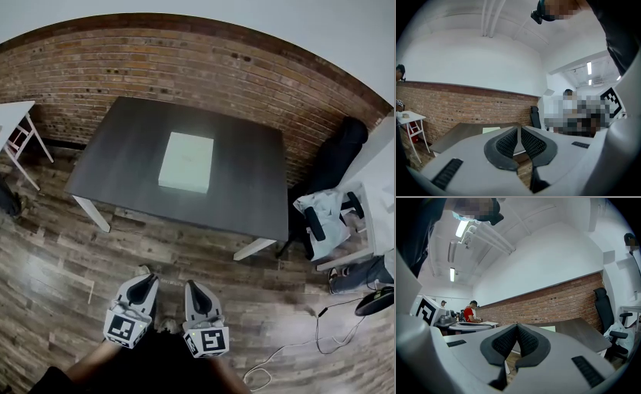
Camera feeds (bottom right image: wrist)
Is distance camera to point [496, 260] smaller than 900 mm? No.
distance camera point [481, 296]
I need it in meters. Approximately 2.58 m.
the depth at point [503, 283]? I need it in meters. Approximately 1.65 m.
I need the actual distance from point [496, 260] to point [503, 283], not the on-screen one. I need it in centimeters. Approximately 118 cm.
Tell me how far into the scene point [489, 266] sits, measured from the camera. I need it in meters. Approximately 2.37 m.
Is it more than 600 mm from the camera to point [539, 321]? Yes.
